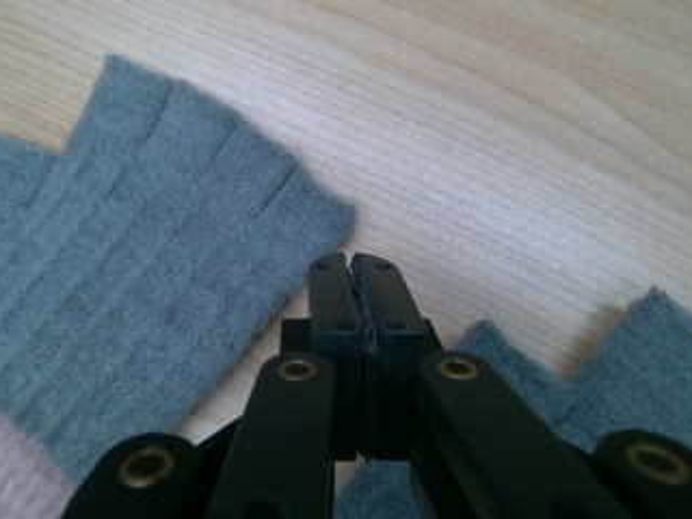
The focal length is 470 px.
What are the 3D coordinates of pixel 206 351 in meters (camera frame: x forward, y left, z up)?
(0.130, 0.039, -0.026)

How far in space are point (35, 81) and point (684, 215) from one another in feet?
0.670

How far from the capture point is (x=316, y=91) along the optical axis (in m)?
0.146

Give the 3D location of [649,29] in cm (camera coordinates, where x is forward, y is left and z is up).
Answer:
(14.8, -9.1, 7.0)

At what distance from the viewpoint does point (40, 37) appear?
0.504ft

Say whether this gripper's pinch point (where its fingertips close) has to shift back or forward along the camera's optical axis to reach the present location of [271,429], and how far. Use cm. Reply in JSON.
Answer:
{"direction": "back", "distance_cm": 5.6}

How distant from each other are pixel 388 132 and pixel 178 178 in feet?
0.215

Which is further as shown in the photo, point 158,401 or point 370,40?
point 370,40

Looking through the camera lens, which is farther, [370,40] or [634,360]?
[370,40]

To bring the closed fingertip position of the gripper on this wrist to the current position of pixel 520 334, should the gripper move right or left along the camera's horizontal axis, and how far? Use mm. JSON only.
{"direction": "right", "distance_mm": 46}

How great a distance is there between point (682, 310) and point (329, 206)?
0.311ft

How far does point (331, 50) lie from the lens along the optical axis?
14.9cm

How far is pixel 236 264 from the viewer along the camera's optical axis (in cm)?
13.5

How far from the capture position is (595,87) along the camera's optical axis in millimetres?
145

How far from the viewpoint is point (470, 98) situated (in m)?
0.145

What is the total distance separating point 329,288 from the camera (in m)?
0.091

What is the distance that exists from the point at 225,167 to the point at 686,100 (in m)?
0.137

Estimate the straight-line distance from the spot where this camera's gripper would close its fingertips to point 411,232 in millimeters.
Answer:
33

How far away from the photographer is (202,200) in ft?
0.458

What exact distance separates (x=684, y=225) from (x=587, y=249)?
2.7cm

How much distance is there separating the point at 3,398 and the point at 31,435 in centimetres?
1.4

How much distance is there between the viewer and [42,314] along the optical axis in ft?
0.436

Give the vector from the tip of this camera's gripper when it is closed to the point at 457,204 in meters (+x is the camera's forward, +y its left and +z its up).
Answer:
(0.025, -0.031, 0.022)

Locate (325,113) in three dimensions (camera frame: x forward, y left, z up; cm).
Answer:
(14.5, 0.7, 4.5)
